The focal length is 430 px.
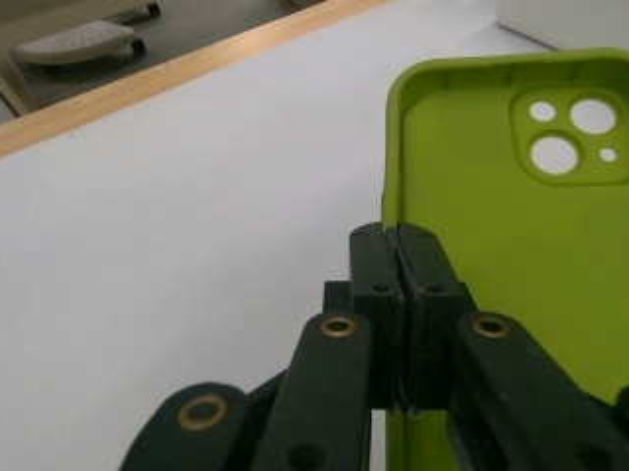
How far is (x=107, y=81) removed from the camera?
163.7cm

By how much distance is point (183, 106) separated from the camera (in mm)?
388

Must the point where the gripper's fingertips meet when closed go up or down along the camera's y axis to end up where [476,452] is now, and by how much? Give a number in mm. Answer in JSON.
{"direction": "down", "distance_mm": 26}

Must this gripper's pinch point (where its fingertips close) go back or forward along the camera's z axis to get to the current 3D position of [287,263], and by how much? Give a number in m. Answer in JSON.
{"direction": "forward", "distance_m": 0.152}

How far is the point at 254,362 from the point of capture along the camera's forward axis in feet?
0.74

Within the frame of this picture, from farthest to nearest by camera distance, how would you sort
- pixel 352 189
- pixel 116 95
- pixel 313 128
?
pixel 116 95
pixel 313 128
pixel 352 189

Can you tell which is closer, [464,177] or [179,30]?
[464,177]

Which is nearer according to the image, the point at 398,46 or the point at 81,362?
the point at 81,362

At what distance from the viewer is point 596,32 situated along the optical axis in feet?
1.09

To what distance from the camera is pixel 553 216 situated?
9.5 centimetres

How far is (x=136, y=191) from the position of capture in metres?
0.32

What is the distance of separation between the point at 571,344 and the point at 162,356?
8.08 inches

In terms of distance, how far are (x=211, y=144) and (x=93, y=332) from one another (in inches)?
6.62

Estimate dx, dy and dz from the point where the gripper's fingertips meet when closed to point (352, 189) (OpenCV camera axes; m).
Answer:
(0.009, -0.039, 0.187)

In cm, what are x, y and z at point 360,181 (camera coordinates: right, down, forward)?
(3.3, -3.8, 30.2)

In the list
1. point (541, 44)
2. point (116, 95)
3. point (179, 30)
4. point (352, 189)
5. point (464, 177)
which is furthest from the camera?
point (179, 30)

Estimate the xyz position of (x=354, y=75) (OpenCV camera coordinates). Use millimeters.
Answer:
(38, -148, 390)

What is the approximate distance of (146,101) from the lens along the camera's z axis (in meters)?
0.40

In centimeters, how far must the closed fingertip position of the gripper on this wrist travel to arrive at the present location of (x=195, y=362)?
15.6

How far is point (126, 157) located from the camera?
1.148 ft

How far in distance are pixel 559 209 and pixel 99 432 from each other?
0.735ft

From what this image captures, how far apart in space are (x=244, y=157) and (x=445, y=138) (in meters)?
0.24

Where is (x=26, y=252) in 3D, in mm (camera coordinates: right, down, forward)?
(-192, 11, 297)

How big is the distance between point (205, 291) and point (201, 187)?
3.64 inches

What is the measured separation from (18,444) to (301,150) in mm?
243

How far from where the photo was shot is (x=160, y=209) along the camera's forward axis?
308 millimetres

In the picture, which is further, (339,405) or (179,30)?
(179,30)
